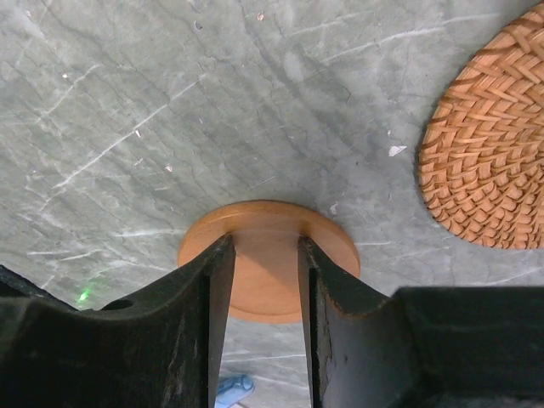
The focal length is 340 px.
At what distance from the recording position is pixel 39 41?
10.4cm

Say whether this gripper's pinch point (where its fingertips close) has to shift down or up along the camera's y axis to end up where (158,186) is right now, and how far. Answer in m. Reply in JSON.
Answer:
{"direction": "up", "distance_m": 0.023}

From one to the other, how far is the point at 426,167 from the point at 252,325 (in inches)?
5.92

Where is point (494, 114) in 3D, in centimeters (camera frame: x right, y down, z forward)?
(6.9, -2.8, 10.6)

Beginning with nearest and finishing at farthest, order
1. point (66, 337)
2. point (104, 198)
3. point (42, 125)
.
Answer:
1. point (66, 337)
2. point (42, 125)
3. point (104, 198)

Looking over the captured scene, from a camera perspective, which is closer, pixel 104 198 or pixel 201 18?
pixel 201 18

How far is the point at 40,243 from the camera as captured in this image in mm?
171

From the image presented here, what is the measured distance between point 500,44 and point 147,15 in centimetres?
10.2

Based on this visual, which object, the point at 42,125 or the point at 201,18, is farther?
the point at 42,125

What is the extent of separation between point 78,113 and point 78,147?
0.051 ft

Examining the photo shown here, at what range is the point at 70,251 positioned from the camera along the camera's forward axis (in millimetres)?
173

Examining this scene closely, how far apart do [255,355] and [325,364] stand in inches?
7.49

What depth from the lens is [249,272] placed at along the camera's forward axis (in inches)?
6.67

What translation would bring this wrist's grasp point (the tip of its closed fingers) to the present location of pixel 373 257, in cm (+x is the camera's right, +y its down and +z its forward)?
(5.0, 1.1, 1.6)

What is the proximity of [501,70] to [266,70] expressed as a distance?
0.070 metres

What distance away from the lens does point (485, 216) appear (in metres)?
0.136

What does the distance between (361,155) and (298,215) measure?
3.7 cm

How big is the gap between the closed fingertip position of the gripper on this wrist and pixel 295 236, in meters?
0.011

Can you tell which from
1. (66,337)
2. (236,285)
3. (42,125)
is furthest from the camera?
(236,285)

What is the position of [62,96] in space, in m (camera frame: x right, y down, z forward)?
(-0.076, -0.037, 0.116)

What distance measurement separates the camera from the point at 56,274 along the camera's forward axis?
0.618ft

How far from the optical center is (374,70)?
0.105 metres

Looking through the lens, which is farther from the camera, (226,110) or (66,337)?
(226,110)

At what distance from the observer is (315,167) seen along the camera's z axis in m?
0.131

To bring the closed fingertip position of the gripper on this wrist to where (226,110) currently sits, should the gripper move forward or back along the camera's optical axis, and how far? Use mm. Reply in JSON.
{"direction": "back", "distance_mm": 33}

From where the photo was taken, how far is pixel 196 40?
10.2cm

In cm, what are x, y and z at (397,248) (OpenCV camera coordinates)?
(5.7, 2.2, 15.9)
